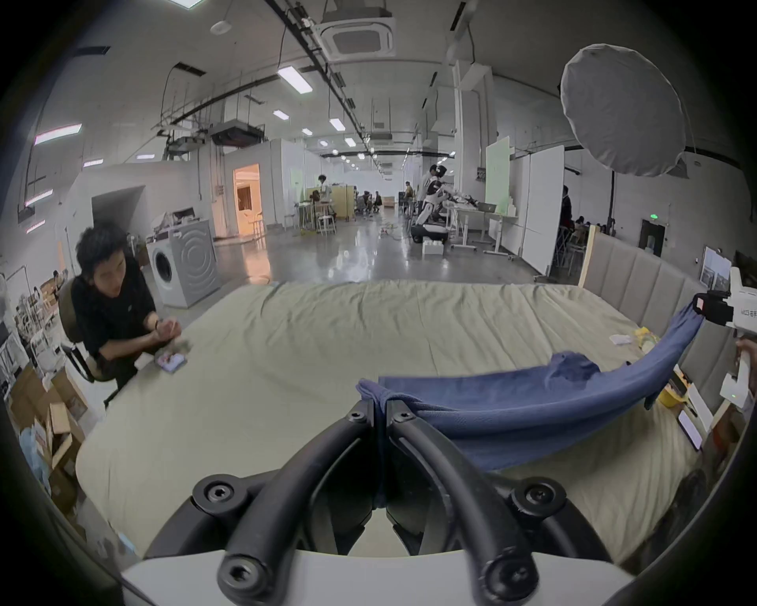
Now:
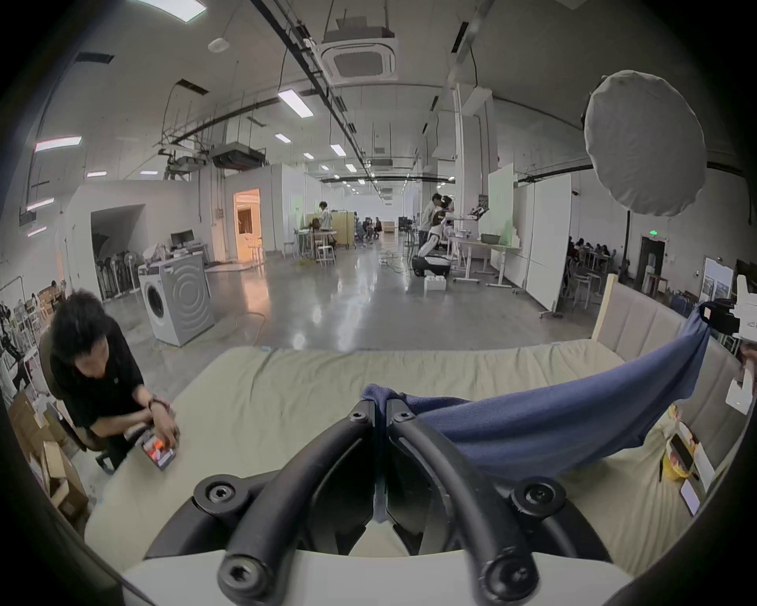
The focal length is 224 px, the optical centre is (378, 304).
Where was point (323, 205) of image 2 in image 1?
[322, 178]
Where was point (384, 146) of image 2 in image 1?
[384, 121]
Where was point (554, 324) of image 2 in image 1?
[546, 284]
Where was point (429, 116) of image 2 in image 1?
[429, 91]
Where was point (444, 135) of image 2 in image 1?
[443, 110]
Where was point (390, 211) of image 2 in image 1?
[390, 186]
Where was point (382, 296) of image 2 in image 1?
[382, 261]
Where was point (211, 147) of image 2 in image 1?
[210, 126]
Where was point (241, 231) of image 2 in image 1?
[241, 208]
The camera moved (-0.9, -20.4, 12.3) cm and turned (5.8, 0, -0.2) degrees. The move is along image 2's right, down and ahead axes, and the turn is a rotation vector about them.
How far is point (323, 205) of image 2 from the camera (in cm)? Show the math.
In image 1: (322, 178)
Lens distortion: too large to triangulate
Depth ≈ 588.5 cm
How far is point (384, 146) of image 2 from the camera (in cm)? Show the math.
In image 1: (384, 121)
Lens distortion: too large to triangulate
Depth ≈ 623.5 cm
